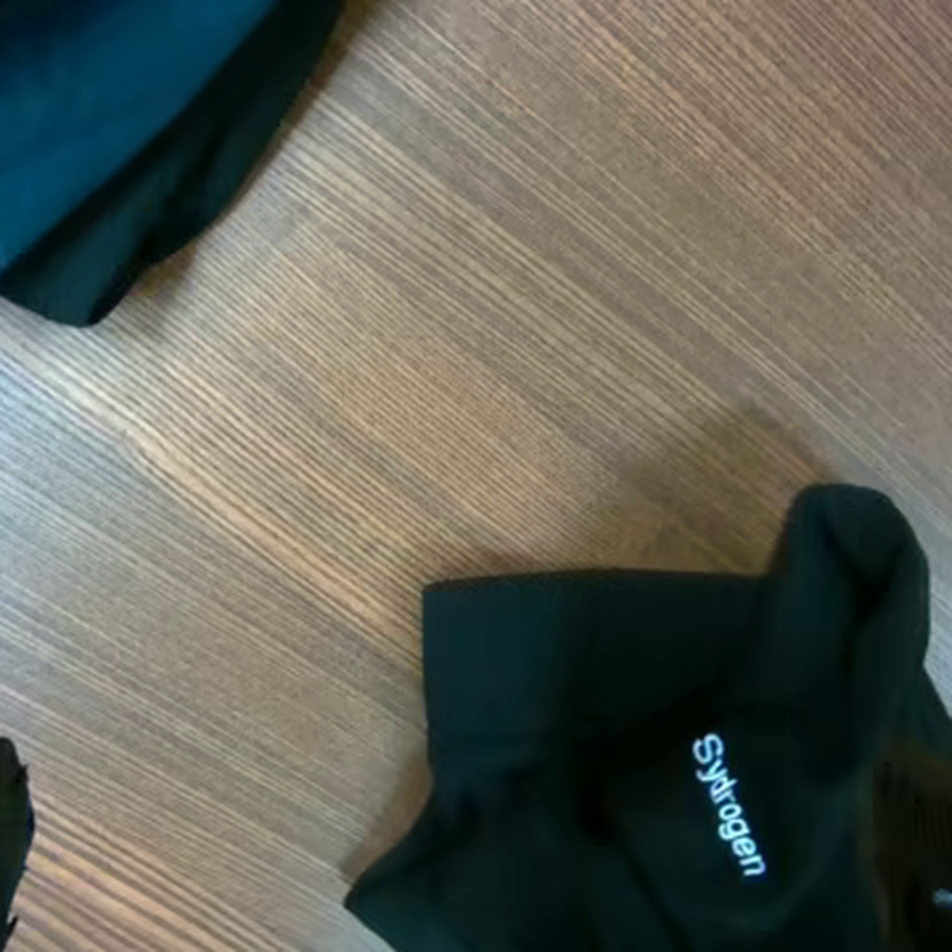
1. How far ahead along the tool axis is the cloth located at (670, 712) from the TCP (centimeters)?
16.7 cm
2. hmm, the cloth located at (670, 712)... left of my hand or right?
right
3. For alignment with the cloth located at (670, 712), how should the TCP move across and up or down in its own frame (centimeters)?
right 7.8 cm, down 13.7 cm
